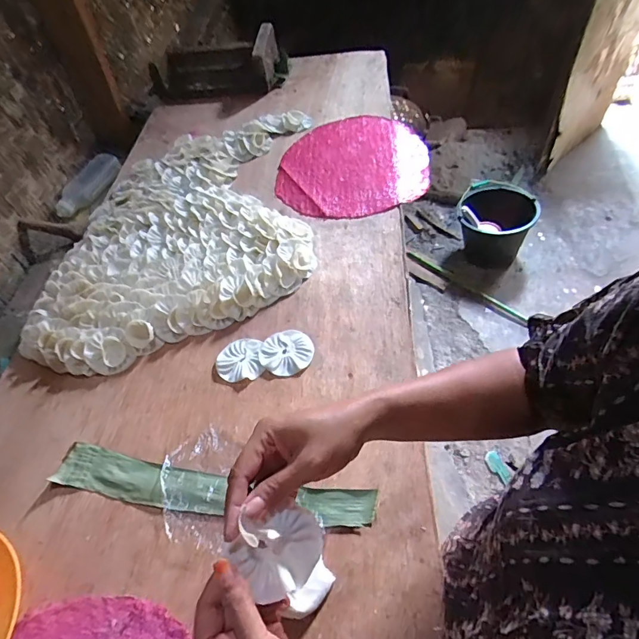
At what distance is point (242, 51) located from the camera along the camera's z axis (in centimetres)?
110.6

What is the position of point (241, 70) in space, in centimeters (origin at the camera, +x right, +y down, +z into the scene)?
(-20.4, -64.8, 113.3)

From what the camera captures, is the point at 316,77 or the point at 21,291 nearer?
the point at 21,291

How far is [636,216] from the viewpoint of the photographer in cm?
208.1

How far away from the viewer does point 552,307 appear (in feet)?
5.905

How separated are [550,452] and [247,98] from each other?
116.8cm

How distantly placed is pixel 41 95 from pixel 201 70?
0.393 metres

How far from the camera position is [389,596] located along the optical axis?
1.494ft

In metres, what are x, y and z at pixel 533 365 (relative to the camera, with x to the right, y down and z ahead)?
(0.194, 0.041, 0.394)

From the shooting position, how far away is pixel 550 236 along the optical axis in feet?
6.675

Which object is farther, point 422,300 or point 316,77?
point 422,300

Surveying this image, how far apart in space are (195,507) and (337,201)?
0.616 meters

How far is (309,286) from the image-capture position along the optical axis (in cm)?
74.5

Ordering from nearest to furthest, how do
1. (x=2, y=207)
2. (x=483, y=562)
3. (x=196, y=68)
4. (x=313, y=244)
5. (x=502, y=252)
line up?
(x=483, y=562) < (x=313, y=244) < (x=2, y=207) < (x=196, y=68) < (x=502, y=252)

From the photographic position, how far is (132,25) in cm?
139.3

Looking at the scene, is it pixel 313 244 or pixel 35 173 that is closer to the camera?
pixel 313 244

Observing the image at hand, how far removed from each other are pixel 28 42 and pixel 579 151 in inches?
96.81

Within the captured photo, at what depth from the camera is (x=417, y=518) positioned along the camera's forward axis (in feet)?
1.638

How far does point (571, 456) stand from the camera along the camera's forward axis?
0.300m

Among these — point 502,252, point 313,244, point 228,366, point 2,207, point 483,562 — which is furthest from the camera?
point 502,252

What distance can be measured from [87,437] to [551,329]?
59.5 centimetres

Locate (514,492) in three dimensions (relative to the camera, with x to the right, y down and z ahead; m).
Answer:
(0.147, 0.131, 0.329)

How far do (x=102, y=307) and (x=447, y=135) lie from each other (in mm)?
2157
